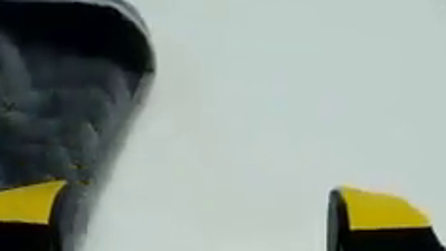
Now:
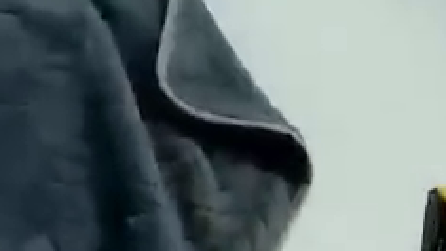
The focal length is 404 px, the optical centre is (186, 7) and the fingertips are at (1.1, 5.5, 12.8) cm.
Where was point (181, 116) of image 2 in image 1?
out of view
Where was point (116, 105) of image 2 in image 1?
out of view
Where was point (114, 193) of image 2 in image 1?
out of view
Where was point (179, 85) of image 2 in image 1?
out of view
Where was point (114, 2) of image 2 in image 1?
out of view
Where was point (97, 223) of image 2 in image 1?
out of view
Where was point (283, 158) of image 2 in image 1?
[113, 43]
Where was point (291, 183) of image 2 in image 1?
[130, 75]
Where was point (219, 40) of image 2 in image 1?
out of view
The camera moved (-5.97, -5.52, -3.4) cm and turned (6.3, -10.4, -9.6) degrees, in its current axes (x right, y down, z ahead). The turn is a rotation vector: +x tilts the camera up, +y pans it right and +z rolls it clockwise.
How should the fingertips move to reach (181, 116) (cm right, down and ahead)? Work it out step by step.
In image 1: out of view, so can't triangulate
Estimated depth ≈ 22.2 cm
Right of the camera ≈ -0.3 cm
Down from the camera ≈ 6.2 cm
From the fingertips = (right, down, depth) - fingertips = (-0.3, 6.2, 22.2) - (1.1, 5.5, 12.8) = (-1.4, 0.7, 9.4) cm
If I closed now, would that point be between the fingertips? no
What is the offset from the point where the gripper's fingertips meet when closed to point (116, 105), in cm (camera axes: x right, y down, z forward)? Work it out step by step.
In image 1: out of view, so can't triangulate
Estimated depth ≈ 20.6 cm
Right of the camera ≈ -3.7 cm
Down from the camera ≈ 5.1 cm
From the fingertips = (right, down, depth) - fingertips = (-3.7, 5.1, 20.6) - (1.1, 5.5, 12.8) = (-4.8, -0.4, 7.8) cm
If I closed now, would that point be between the fingertips? no
